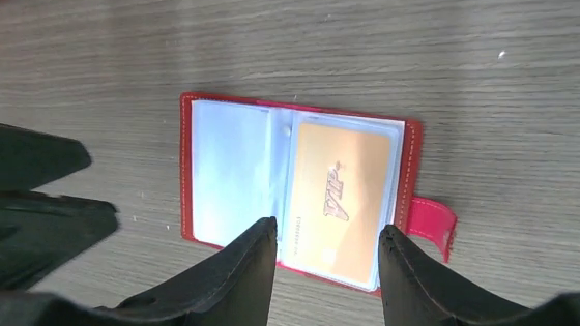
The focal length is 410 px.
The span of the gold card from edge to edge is 5.4 cm.
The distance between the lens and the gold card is 22.5 cm.
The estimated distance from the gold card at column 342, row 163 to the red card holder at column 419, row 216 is 5.1 cm.
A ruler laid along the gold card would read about 8.7 cm.
